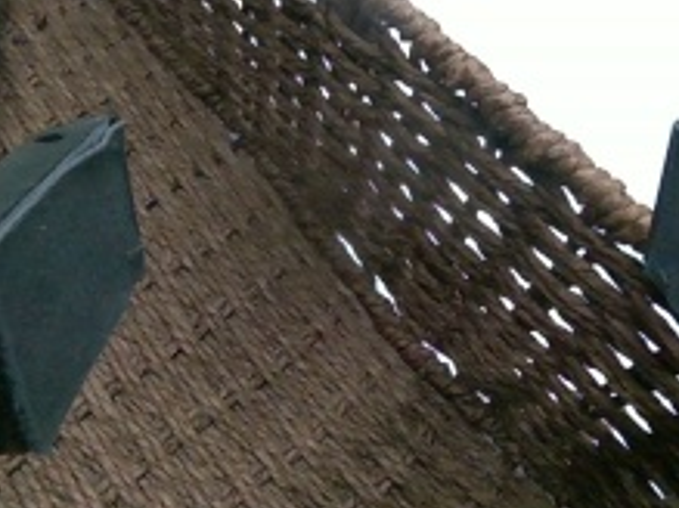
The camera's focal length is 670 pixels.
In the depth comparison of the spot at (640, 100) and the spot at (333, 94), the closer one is the spot at (333, 94).
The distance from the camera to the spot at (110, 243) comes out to 0.095 metres.
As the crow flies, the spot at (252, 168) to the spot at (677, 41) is 0.245 metres.
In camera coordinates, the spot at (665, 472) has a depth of 0.163 metres.
